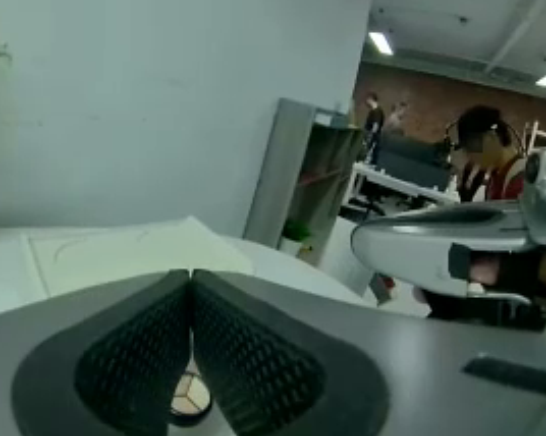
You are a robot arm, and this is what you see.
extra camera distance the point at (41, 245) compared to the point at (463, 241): 12.4 cm
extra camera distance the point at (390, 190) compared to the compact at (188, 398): 406.1 cm
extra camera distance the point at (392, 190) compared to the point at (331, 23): 319.4 cm
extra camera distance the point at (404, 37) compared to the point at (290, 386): 425.5 cm
